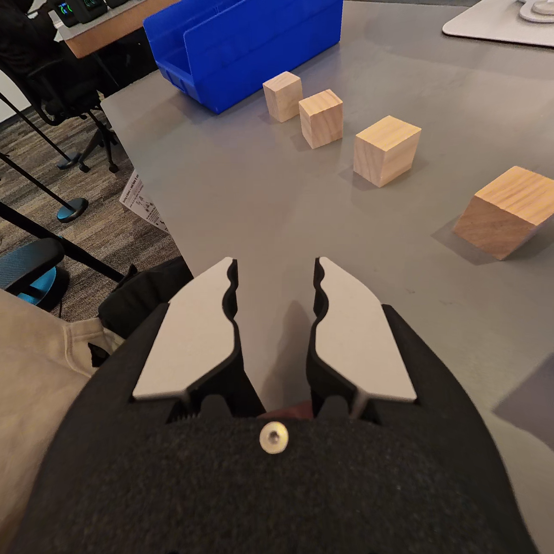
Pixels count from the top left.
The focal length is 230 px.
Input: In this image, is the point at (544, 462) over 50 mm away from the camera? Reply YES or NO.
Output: YES
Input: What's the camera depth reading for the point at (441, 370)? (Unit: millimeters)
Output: ~67 mm
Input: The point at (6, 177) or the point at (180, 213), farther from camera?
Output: the point at (6, 177)
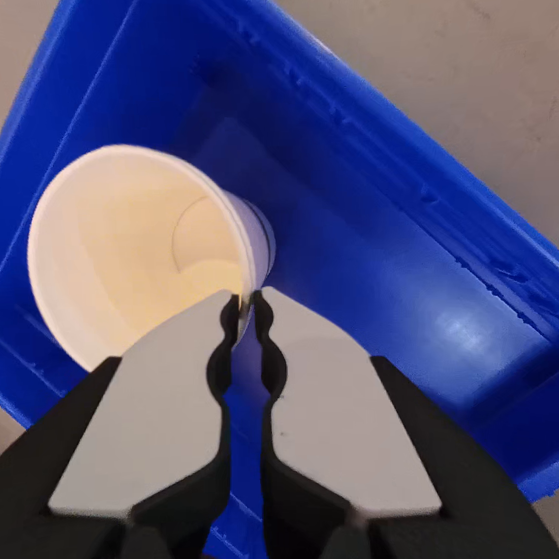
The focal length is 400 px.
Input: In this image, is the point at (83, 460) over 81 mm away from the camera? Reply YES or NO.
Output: NO
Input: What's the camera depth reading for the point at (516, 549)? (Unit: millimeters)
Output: ~56 mm
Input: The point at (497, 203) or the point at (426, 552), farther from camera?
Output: the point at (497, 203)
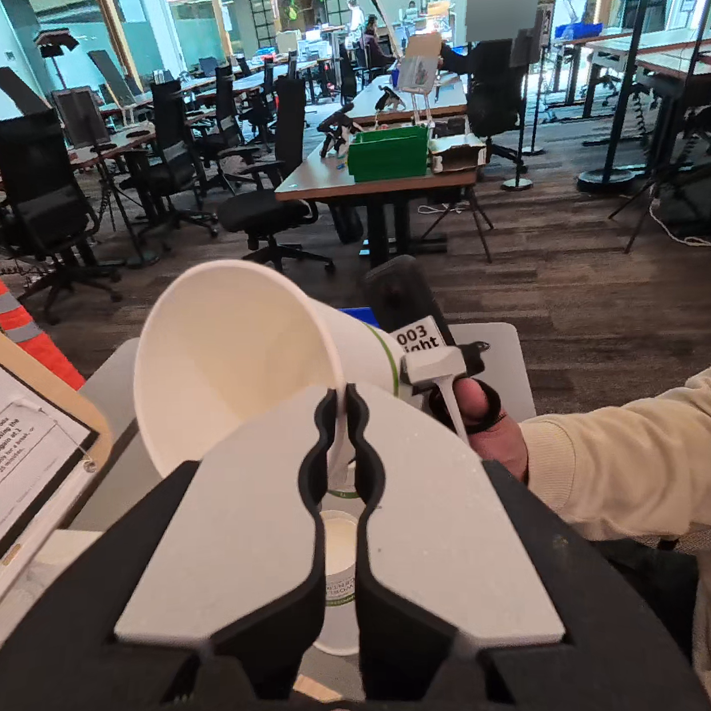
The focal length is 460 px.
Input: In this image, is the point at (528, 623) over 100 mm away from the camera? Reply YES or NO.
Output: NO
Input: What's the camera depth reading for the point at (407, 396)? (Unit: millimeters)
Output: ~213 mm
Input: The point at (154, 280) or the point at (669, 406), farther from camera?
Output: the point at (154, 280)
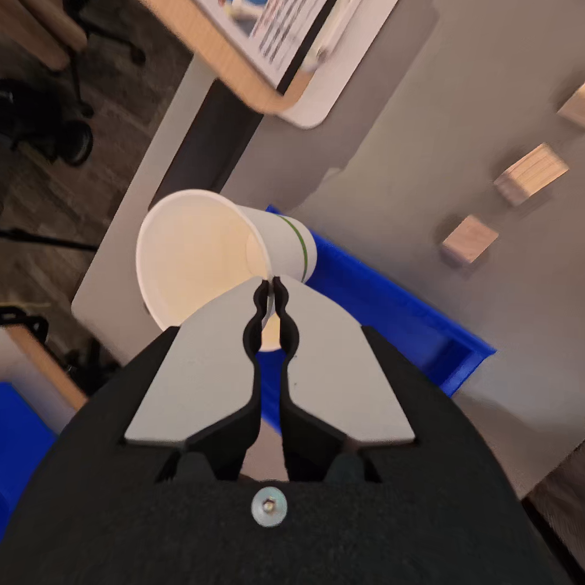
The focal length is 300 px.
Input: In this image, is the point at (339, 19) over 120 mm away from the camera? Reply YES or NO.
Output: YES
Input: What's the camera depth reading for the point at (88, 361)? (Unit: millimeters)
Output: ~1511 mm
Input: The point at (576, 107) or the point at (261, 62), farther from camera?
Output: the point at (576, 107)
